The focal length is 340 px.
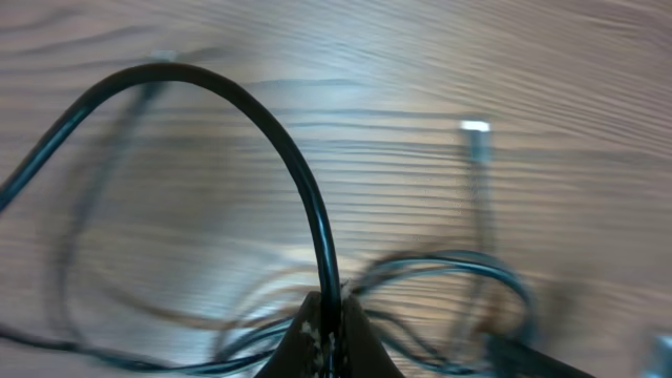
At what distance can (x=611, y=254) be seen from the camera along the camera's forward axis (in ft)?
1.010

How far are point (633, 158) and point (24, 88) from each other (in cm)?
43.7

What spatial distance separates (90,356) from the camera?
231 mm

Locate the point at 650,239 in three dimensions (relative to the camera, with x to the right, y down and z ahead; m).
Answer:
(0.291, 0.047, 0.313)

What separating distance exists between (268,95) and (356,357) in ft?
0.601

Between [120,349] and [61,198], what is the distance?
0.110m

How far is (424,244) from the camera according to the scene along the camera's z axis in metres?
0.264

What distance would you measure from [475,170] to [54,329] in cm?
31.1

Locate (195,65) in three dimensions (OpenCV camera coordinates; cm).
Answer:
(-8.4, -7.3, 20.1)

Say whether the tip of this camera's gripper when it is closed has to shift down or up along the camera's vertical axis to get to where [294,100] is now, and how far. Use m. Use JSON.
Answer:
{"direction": "up", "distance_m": 0.091}

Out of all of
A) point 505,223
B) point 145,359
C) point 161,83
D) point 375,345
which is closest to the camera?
point 375,345

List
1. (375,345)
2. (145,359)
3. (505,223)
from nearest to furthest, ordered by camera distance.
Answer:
1. (375,345)
2. (145,359)
3. (505,223)

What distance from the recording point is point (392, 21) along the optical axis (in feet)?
0.716

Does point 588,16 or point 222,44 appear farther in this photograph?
point 588,16

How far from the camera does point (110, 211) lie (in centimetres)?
21.2

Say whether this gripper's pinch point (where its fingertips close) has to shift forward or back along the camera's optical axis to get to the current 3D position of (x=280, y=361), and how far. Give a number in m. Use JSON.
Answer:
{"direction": "back", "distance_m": 0.037}

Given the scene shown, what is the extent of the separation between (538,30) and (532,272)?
194 mm

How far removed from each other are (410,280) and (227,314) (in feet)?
0.459

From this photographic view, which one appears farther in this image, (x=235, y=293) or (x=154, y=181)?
(x=235, y=293)

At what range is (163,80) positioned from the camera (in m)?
0.196

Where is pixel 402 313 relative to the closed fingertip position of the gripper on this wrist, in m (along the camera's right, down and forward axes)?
(0.054, 0.066, 0.180)

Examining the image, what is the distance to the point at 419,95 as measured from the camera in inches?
9.20

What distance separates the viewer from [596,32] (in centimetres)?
25.0

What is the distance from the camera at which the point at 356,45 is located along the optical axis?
0.217 meters

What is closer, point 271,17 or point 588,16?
point 271,17

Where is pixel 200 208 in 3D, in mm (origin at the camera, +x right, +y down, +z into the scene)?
(-89, 12, 222)

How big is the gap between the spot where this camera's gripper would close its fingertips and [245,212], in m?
0.148
